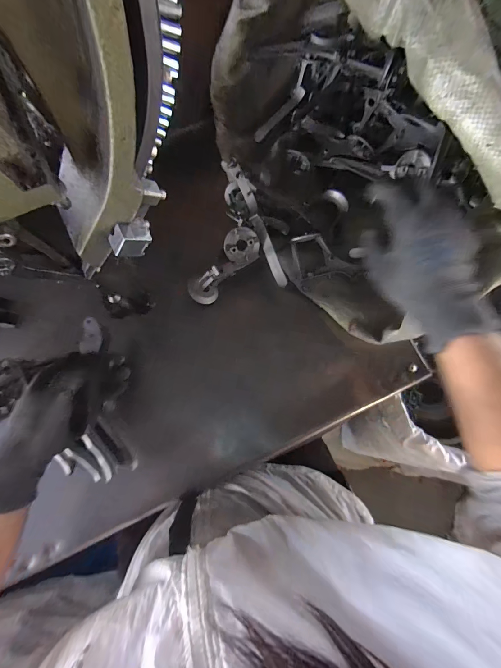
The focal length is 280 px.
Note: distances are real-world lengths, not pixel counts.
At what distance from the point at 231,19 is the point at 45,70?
32.3 centimetres

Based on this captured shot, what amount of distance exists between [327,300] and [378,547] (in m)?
0.272

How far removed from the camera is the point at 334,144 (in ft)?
1.301

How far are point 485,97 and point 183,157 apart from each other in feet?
1.264

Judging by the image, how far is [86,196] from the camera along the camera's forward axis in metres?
0.186

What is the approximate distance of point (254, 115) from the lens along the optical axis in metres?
0.458

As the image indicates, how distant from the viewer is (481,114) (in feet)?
0.741

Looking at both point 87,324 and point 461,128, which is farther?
point 87,324

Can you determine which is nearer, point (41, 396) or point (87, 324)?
point (41, 396)

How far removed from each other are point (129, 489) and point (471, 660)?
391 millimetres

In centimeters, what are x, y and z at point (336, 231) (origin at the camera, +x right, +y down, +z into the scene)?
(12.9, -15.4, 42.9)

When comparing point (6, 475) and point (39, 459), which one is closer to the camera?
point (6, 475)

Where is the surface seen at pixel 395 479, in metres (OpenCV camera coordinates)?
(0.568, 0.568, 1.113)

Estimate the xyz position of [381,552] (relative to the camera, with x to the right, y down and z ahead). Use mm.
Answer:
(88, 147, 192)

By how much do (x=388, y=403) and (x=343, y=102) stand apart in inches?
20.21

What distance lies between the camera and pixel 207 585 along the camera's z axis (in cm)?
18.7

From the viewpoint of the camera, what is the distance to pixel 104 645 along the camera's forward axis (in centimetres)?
17.7

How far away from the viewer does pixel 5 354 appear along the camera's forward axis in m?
0.407

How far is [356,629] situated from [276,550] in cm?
7.0

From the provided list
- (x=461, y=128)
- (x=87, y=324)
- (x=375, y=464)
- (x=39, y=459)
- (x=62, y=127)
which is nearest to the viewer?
(x=62, y=127)

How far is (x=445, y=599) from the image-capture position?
0.159 m

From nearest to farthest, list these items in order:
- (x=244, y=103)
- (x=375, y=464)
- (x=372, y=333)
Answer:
(x=372, y=333) → (x=244, y=103) → (x=375, y=464)

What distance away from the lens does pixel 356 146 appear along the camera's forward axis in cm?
37.8
